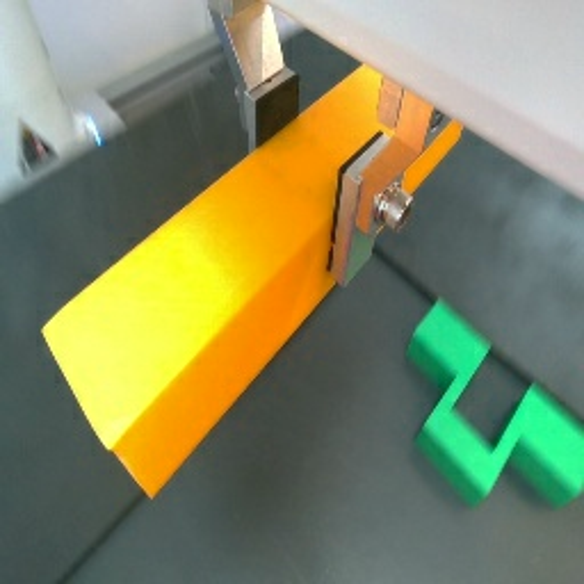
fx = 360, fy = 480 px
| larger camera distance the spot at (x=240, y=379) or the spot at (x=106, y=544) | the spot at (x=106, y=544) |
| the spot at (x=327, y=345) to the spot at (x=87, y=329) straight line | 11.8 inches |
| the spot at (x=106, y=544) → the spot at (x=245, y=334) length | 10.4 inches |
| the spot at (x=327, y=345) camera distance | 15.2 inches |
| the spot at (x=87, y=329) camera distance | 4.3 inches |
| d(the spot at (x=482, y=379), the spot at (x=199, y=60)) | 27.1 inches |
| the spot at (x=245, y=334) z-depth | 4.8 inches |
| depth at the spot at (x=482, y=379) | 14.4 inches |
